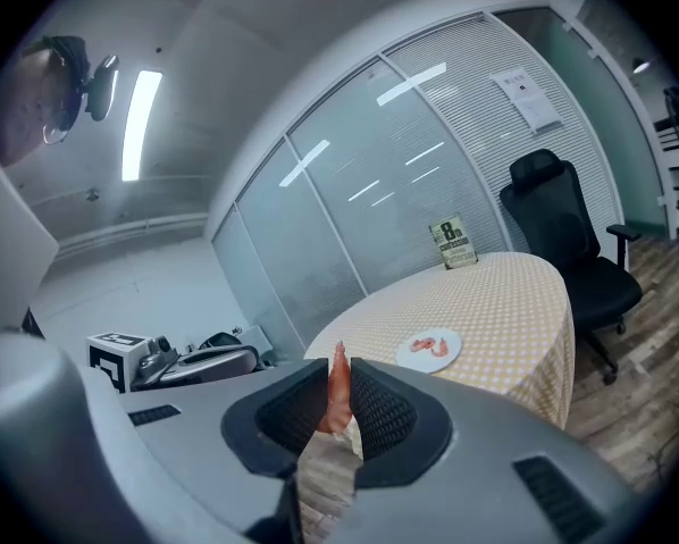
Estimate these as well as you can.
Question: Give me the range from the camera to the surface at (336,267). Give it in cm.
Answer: 145 cm.

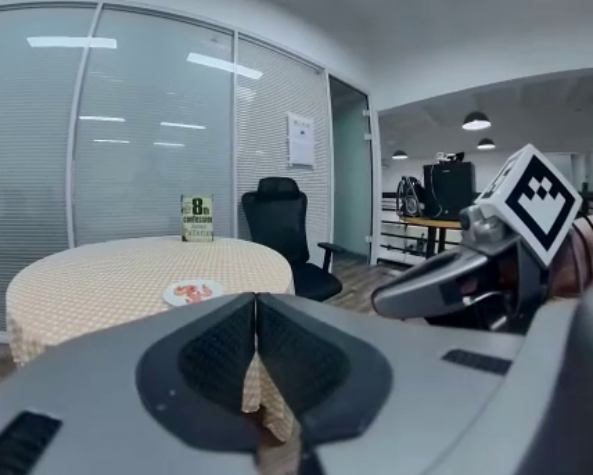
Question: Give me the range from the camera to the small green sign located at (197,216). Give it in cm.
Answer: 98 cm.

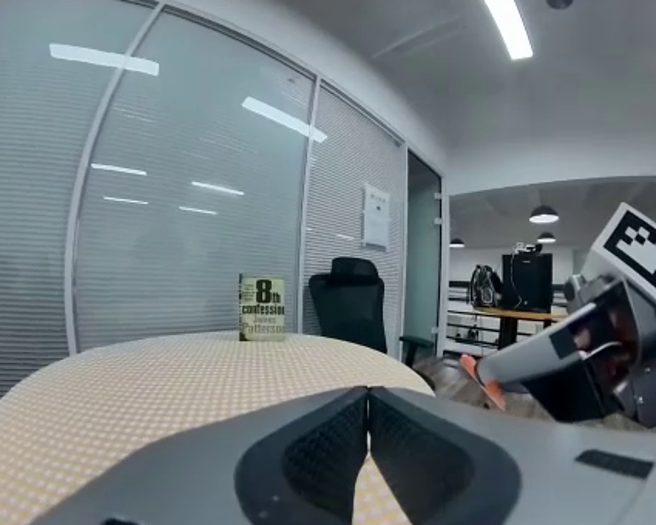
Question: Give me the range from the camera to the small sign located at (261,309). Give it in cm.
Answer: 85 cm.

